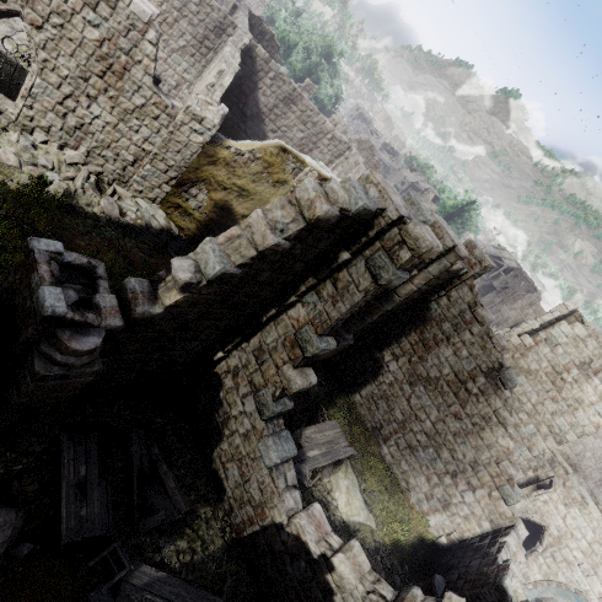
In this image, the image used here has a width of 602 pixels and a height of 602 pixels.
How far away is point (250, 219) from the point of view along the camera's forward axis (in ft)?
23.7

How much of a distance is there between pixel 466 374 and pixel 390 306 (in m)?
5.51

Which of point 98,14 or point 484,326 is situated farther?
point 484,326

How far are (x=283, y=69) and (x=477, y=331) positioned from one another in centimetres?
1736

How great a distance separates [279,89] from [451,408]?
19084 millimetres

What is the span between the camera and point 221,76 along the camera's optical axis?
15.8 m

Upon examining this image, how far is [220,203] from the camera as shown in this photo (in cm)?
1609

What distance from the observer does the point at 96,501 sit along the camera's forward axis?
8.13 m

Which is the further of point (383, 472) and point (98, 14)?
point (383, 472)

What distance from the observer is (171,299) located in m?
7.37

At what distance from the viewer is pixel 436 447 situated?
16510 millimetres

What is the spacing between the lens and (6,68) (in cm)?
1570

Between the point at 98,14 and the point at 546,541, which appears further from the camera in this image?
the point at 546,541

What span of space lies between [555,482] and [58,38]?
25.4 m

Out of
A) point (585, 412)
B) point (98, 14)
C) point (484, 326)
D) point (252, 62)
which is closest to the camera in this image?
point (98, 14)

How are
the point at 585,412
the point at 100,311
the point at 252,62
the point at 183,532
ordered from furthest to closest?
the point at 252,62 > the point at 585,412 > the point at 183,532 > the point at 100,311

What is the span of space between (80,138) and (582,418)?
23459 mm

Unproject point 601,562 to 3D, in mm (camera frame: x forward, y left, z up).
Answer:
(17413, -12829, -11106)

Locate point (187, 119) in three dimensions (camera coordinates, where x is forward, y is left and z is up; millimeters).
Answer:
(13521, 3991, 6390)

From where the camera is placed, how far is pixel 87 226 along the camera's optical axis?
1336 centimetres

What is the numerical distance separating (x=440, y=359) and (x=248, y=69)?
1823 cm

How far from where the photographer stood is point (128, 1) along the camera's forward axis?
11.4 metres

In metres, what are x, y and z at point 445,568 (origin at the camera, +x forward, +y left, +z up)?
(14.22, -5.05, -9.32)
